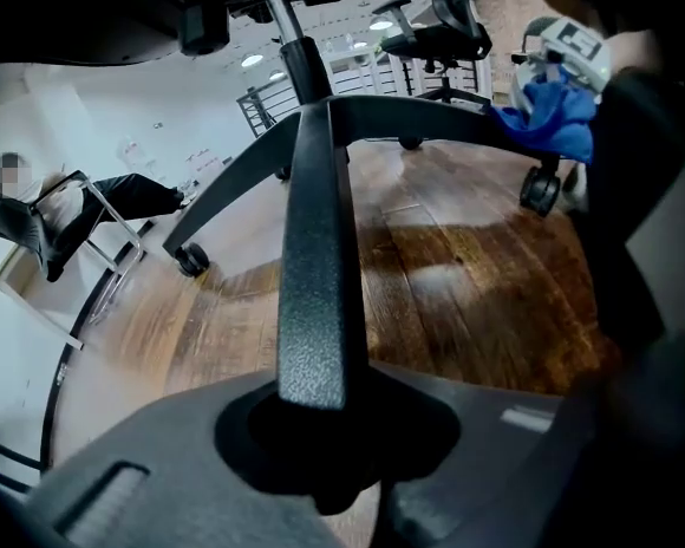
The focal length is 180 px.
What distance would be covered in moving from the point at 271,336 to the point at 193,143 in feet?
13.038

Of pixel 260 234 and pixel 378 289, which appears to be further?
pixel 260 234

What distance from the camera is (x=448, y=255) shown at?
18.5 cm

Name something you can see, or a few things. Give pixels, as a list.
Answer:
- seated person (63, 209)

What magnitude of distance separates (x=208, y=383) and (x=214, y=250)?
294mm

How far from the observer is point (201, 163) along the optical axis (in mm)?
2391

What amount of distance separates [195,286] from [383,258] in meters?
0.343

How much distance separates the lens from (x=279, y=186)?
1.577 feet

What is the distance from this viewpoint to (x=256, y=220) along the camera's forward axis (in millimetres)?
372

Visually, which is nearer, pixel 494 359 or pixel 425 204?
pixel 494 359

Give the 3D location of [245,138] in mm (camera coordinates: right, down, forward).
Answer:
(-1859, -2638, 2701)

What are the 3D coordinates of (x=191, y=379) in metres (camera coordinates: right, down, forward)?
(-0.190, 0.134, 0.163)

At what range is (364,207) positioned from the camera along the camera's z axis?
0.935ft

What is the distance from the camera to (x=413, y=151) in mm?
405

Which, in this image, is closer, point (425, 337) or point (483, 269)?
point (425, 337)

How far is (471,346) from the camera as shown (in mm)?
124

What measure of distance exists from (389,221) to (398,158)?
0.872 feet

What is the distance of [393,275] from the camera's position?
0.189 m
